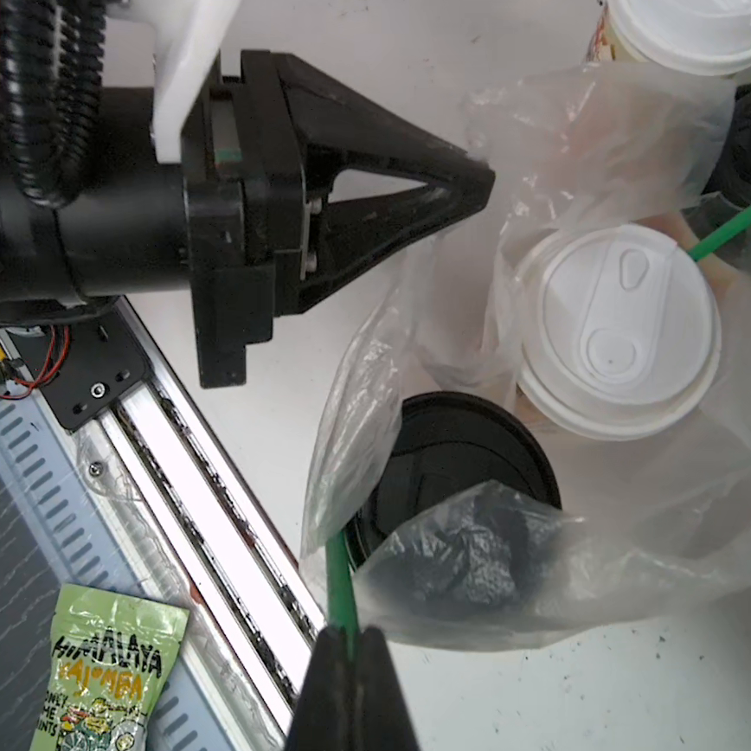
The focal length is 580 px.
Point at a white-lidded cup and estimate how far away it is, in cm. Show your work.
Position in the image: (622, 329)
Opposite edges: (522, 333), (720, 330)
Size in pixels = √((720 − 522)² + (333 − 330)²) = 198 px
Physical size ≈ 7.9 cm
Depth = focal length × physical size / size in pixels = 580 × 7.9 / 198 = 23.1 cm
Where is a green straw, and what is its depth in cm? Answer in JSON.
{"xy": [702, 250], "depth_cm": 24.2}
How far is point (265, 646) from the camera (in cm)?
38.4
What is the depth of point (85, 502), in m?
0.404
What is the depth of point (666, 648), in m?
0.372
